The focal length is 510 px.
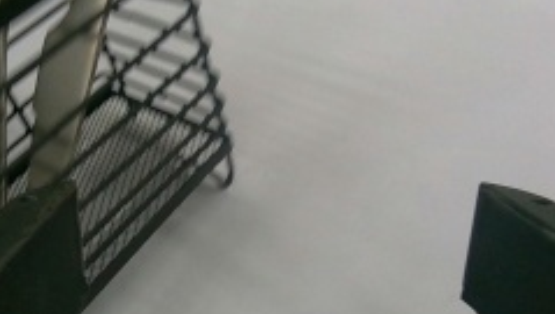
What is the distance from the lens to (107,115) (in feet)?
0.88

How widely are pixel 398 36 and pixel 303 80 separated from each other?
6.4cm

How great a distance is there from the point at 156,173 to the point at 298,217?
0.07 meters

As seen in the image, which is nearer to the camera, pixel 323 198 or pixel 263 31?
pixel 323 198

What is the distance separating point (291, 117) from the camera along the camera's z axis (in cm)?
26.6

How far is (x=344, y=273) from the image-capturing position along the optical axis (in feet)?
0.66

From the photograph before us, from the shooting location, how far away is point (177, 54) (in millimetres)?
317

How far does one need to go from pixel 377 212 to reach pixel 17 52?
295mm

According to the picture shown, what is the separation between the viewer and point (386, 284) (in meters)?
0.20

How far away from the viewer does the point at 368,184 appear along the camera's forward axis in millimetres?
231

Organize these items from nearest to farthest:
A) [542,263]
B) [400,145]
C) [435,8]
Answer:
[542,263] < [400,145] < [435,8]

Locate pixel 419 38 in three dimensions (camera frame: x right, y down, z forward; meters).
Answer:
(0.080, -0.067, 0.300)

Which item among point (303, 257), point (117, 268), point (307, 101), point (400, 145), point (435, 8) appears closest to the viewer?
point (117, 268)

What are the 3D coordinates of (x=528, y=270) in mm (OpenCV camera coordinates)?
(40, 19, 85)

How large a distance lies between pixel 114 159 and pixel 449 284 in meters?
0.16

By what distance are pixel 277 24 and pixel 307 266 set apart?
0.18m

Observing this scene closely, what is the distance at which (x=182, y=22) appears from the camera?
18.9 centimetres

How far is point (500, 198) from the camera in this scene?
0.303 ft

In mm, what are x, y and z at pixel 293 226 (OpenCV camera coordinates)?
(7, 30, 220)

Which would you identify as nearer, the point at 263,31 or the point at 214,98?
the point at 214,98

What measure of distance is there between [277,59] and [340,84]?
4.4cm

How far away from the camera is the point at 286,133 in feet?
0.85

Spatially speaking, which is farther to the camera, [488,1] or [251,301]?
[488,1]
